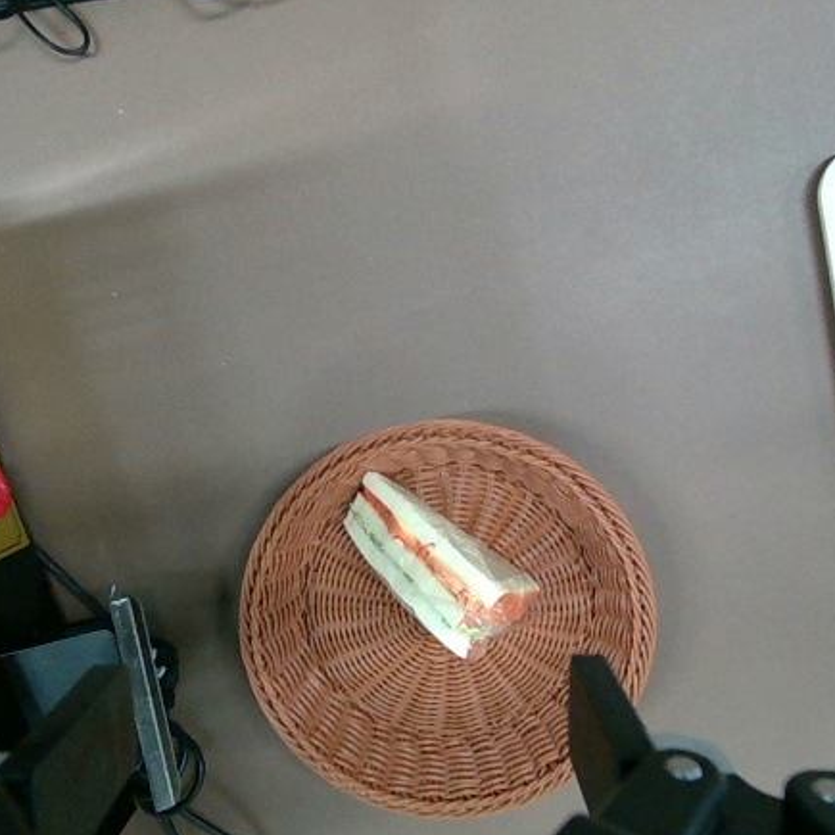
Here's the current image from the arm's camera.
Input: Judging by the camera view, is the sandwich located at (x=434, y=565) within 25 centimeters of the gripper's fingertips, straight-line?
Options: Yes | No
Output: No
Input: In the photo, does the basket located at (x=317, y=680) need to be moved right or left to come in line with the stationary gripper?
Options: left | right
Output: right
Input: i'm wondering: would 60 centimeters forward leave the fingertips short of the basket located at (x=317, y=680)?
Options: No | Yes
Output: No
